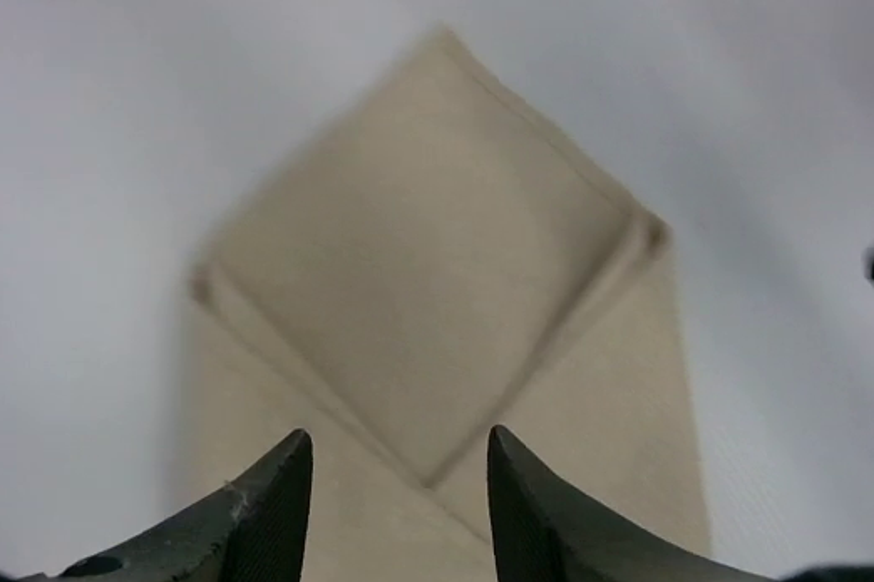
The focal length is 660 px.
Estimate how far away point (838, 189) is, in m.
0.386
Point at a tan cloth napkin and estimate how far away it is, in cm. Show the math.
Position in the image: (442, 275)
Endpoints: (189, 425), (682, 360)
Apparent size = sqrt((682 - 189)^2 + (425 - 360)^2) = 497 px
Physical size: about 24.5 cm
Distance from the camera = focal length * physical size / apparent size = 660 * 24.5 / 497 = 32.5 cm
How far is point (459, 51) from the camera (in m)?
0.355
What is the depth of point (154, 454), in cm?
28.1
